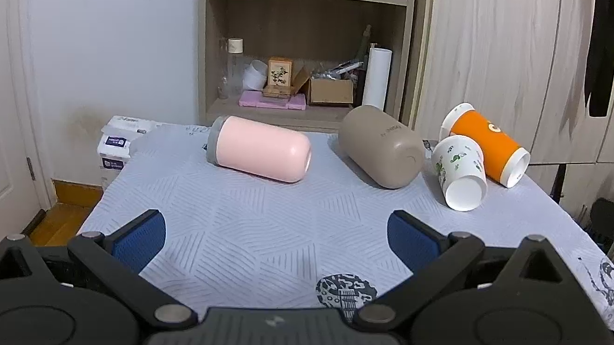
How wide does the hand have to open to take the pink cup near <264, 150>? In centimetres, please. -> 6 centimetres.
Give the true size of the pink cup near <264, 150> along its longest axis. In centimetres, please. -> 12 centimetres.
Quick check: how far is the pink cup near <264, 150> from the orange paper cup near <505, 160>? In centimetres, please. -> 33 centimetres.
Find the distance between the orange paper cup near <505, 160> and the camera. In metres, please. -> 0.40 metres.
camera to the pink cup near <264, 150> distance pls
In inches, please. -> 15 inches.
